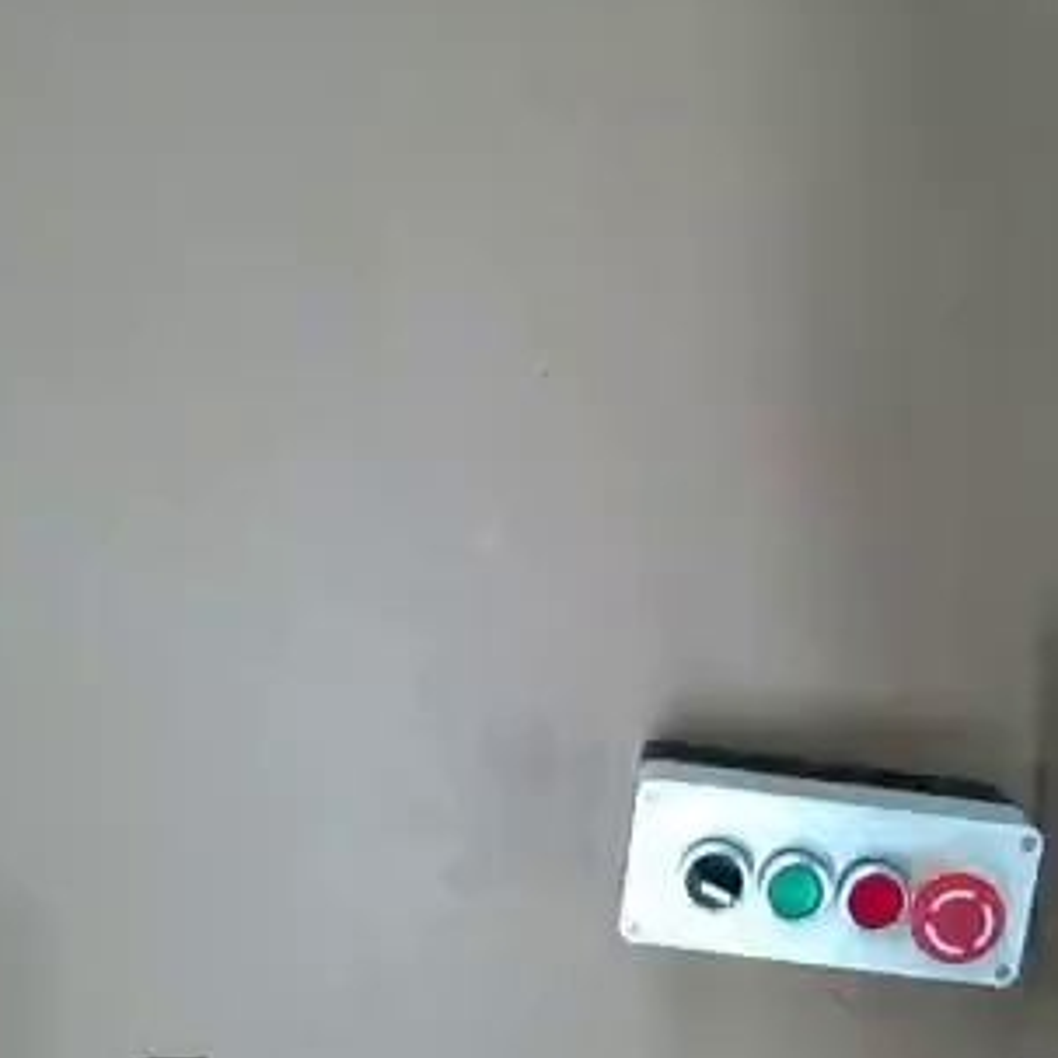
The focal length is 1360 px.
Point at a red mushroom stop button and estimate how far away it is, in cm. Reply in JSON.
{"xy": [954, 916], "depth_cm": 54.8}
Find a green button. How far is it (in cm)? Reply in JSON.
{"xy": [794, 888], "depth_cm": 55.4}
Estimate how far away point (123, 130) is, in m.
0.568
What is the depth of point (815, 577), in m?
0.609
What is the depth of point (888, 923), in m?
0.556
